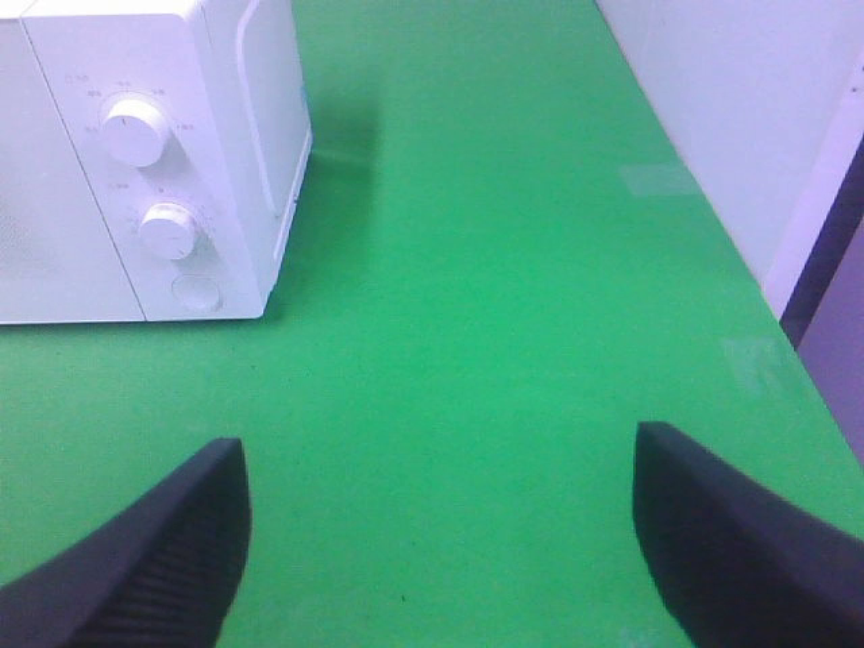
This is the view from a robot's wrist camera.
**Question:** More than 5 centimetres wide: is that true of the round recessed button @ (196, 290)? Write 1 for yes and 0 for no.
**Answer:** 0

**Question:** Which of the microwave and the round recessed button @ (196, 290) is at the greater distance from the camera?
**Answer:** round recessed button

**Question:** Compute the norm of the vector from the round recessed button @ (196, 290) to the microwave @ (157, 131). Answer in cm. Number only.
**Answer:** 14.0

